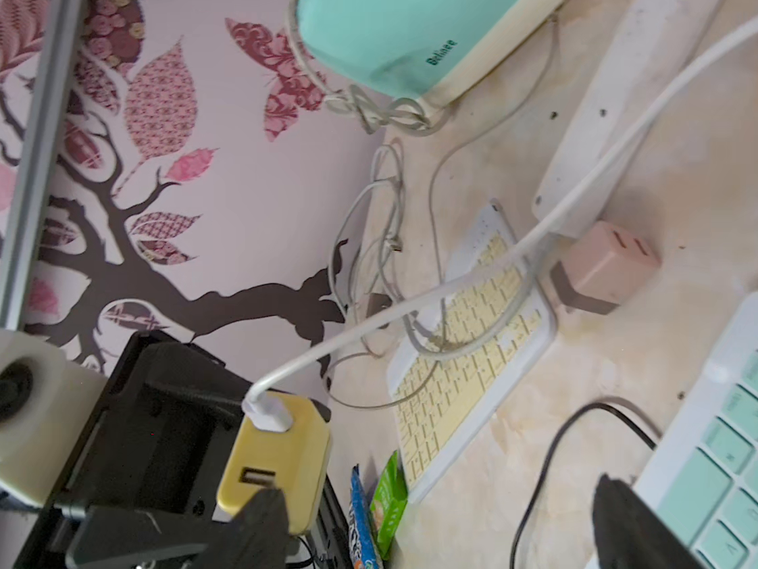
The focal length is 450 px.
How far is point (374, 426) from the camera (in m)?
0.560
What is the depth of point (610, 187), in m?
0.294
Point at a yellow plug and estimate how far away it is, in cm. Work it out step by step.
Location: (273, 459)
Opposite edges: (234, 445), (325, 473)
Size in the image = √((325 - 234)² + (473 - 445)²) = 95 px
Physical size ≈ 3.5 cm
Distance from the camera = focal length × physical size / size in the image = 450 × 3.5 / 95 = 16.6 cm
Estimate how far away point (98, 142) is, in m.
0.632
